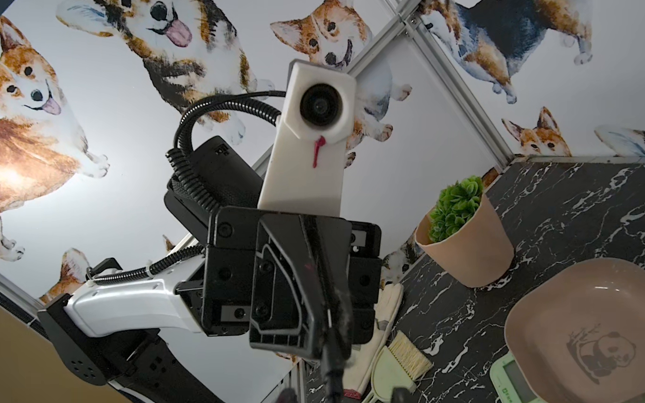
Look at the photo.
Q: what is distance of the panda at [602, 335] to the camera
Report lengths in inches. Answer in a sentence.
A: That's 11.6 inches.
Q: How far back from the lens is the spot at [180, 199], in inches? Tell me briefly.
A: 9.3 inches, roughly.
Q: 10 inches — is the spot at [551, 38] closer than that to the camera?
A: No
